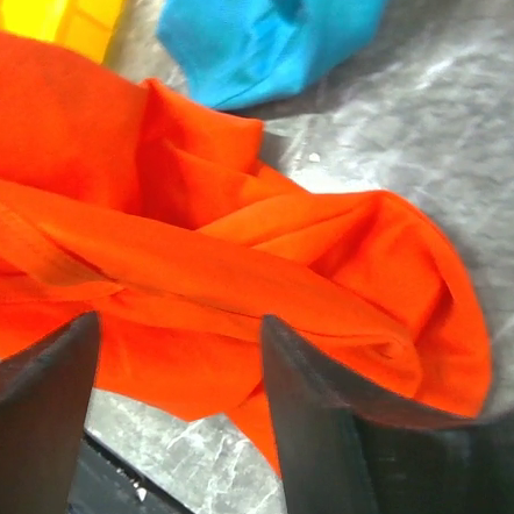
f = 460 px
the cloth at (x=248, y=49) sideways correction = 1.5in right
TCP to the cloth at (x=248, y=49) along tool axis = 8.3in
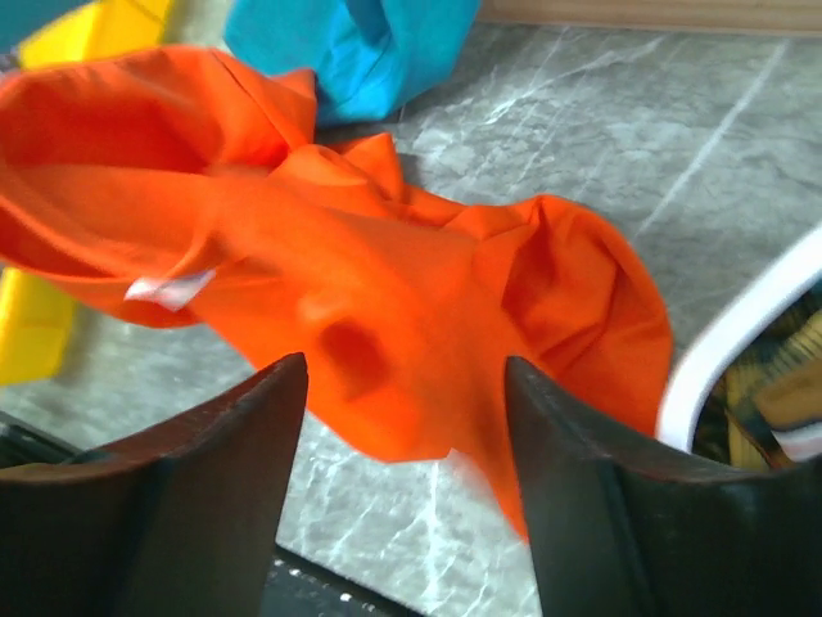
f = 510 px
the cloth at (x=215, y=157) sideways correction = 4.0in left
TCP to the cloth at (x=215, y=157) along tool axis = 5.6in
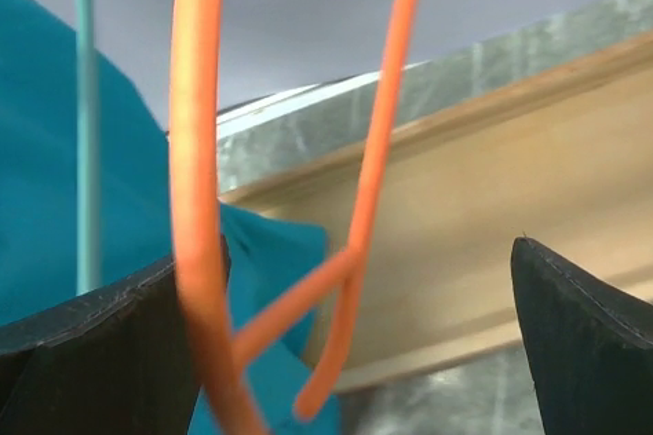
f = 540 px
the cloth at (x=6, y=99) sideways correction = 8.6in left
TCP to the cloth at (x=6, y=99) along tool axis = 6.1in
